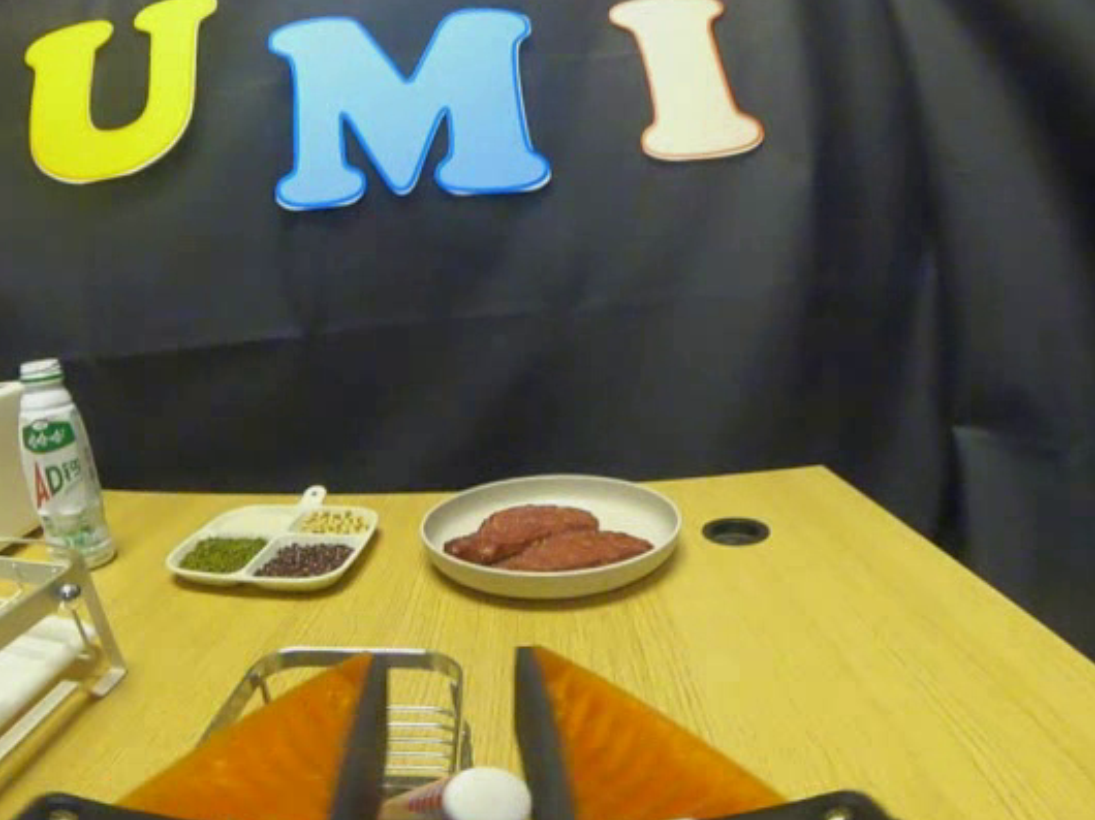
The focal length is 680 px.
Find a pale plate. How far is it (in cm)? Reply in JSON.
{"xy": [631, 509], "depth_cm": 53.5}
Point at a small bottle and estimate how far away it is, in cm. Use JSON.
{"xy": [52, 426], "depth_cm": 46.7}
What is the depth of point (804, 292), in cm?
73.4
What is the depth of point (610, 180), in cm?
75.4
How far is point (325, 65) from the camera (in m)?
0.736
